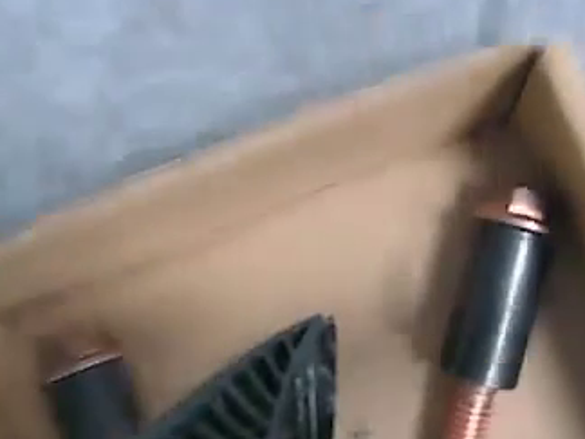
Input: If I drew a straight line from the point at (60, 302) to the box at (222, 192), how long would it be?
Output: 6.0 centimetres.
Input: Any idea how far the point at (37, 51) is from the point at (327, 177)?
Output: 9.4 centimetres.
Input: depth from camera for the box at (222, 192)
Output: 18.4 centimetres.
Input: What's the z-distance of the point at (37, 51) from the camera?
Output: 23.5 centimetres.
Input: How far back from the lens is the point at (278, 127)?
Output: 16.5 centimetres.
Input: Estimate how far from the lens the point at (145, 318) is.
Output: 21.3 centimetres.
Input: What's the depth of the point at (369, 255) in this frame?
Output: 20.2 centimetres.
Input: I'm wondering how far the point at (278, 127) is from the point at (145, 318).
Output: 7.3 centimetres.
